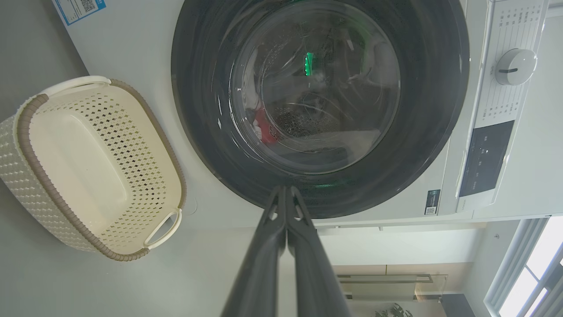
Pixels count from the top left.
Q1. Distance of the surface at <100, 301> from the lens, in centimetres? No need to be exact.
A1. I'd estimate 38 cm.

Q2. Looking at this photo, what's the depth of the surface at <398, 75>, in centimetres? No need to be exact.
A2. The depth is 30 cm.

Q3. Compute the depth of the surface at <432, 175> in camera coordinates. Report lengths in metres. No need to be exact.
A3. I'd say 0.36 m.

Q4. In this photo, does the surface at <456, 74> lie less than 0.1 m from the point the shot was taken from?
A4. nope

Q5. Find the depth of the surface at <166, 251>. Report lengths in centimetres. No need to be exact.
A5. Around 57 cm.

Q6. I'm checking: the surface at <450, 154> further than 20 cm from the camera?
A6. yep

